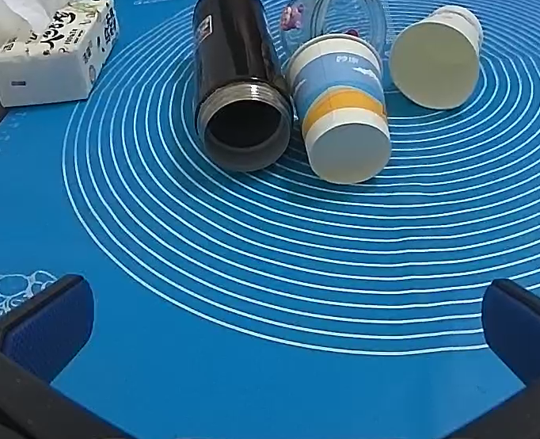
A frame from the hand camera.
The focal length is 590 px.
how far past point 351,224 is point 484,85, depth-wise
Options: 5.6 centimeters | 32.1 centimeters | 10.0 centimeters | 17.9 centimeters
10.0 centimeters
Looking at this photo, what's the depth of point 364,275?
Options: 32.2 centimeters | 47.1 centimeters
32.2 centimeters
What depth would a depth sensor at the camera report for point 363,372?
Options: 150.2 centimeters | 48.6 centimeters | 85.4 centimeters | 27.6 centimeters
27.6 centimeters
depth of point 75,20
Options: 50.9 centimeters | 93.5 centimeters
50.9 centimeters
Identify whichever of point 368,29 and point 461,234 lies farther from the camera.
Options: point 368,29 | point 461,234
point 368,29
How much distance lies between point 364,275 and point 484,85, point to point?
Options: 14.5 centimeters | 22.7 centimeters
22.7 centimeters
